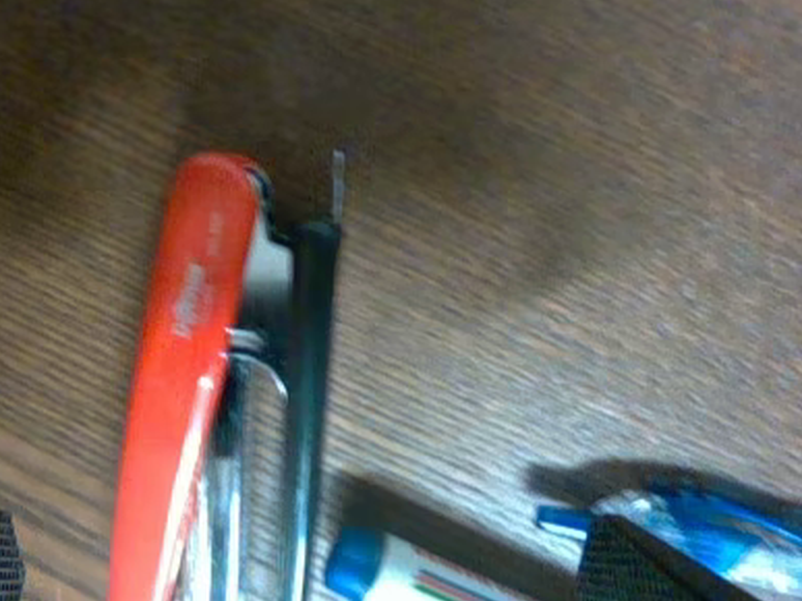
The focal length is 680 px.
> For alignment with the blue pen @ 767,550, how much vertical motion in the tool frame does the gripper need?
down by 2.4 centimetres
> How far forward, along the gripper's axis, is the blue pen @ 767,550 from the tips of the jaws?
2.3 centimetres
